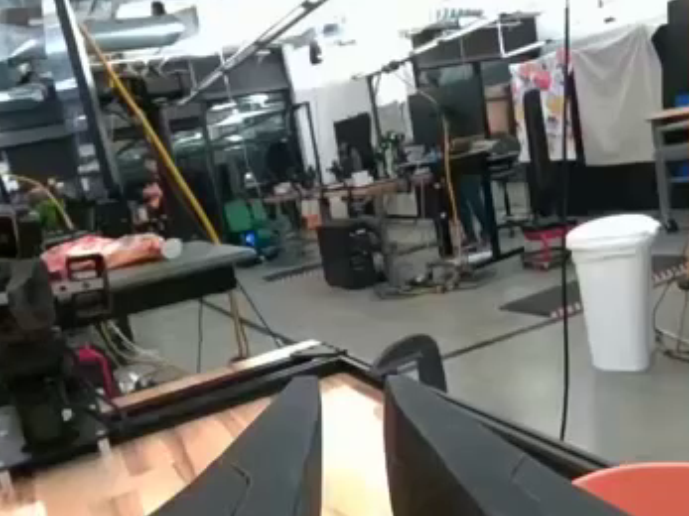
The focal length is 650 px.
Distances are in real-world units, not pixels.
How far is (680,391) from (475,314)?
48.66 inches

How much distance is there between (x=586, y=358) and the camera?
2842 mm

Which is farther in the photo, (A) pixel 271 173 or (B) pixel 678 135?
(A) pixel 271 173

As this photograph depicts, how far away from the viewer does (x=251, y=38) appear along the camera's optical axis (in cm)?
475.7

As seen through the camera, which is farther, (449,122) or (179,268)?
(449,122)

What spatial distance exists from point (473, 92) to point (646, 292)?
2.19 meters

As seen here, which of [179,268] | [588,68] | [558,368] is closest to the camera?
[179,268]

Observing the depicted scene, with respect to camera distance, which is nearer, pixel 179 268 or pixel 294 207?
pixel 179 268

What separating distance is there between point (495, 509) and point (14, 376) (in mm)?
718

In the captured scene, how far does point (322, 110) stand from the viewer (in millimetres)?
5043

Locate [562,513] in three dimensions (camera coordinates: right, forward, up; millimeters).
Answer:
(21, 63, -25)

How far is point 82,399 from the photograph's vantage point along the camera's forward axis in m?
0.73

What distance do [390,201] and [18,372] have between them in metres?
4.06

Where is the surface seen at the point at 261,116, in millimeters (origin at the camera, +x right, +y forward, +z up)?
(-655, 5000, 1091)

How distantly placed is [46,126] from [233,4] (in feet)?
5.18

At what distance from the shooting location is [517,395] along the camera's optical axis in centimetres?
248.0

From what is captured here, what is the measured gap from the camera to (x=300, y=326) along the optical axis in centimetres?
377.1

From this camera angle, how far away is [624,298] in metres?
2.56

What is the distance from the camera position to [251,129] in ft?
16.38

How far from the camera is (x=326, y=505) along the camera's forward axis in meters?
0.53

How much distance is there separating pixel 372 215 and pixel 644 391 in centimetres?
239.8

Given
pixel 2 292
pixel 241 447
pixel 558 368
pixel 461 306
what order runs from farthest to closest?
1. pixel 461 306
2. pixel 558 368
3. pixel 2 292
4. pixel 241 447

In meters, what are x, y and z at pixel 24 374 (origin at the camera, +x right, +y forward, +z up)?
(-0.348, 0.671, -0.126)
